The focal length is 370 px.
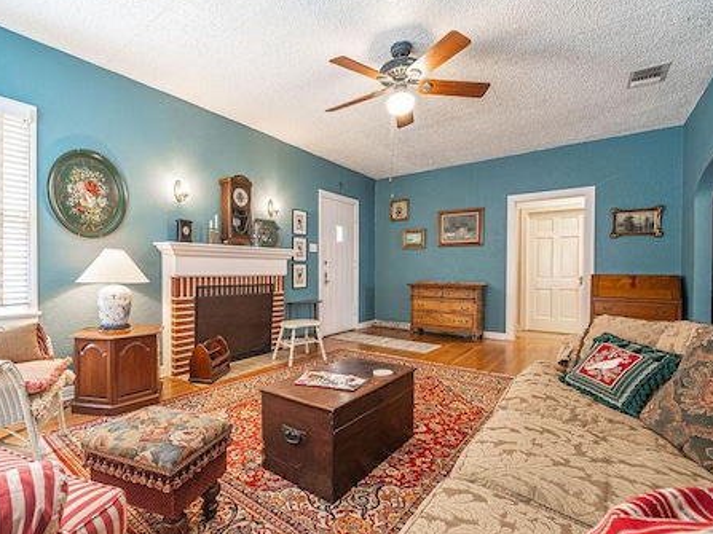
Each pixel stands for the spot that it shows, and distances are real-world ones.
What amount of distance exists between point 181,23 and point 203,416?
2470mm

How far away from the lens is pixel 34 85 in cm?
242

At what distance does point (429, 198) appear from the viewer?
20.0ft

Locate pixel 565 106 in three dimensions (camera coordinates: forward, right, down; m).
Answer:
(3.95, 2.02, -1.60)

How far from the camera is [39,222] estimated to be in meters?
2.46

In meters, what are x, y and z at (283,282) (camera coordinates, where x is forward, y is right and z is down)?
(4.60, -0.97, 0.20)

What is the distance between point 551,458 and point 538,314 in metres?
5.81

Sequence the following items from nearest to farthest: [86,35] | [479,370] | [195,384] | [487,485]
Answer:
[487,485]
[86,35]
[195,384]
[479,370]

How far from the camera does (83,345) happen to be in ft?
7.90

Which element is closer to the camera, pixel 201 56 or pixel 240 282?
pixel 201 56

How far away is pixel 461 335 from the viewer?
5705 mm

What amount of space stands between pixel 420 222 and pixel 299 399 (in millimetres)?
4903

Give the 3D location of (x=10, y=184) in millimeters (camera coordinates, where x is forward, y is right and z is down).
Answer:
(2327, -2463, -589)

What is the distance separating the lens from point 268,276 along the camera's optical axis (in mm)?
4319

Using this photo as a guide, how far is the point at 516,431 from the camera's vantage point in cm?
148

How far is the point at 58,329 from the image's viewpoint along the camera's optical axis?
2566mm

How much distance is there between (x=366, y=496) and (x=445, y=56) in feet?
8.31

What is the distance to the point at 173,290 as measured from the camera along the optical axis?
3226 millimetres

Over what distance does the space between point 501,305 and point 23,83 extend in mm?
5807

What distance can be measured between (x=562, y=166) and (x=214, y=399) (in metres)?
5.10

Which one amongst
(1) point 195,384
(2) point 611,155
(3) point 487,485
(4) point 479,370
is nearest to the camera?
(3) point 487,485

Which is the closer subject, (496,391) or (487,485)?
(487,485)

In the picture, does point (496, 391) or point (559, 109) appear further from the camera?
point (559, 109)
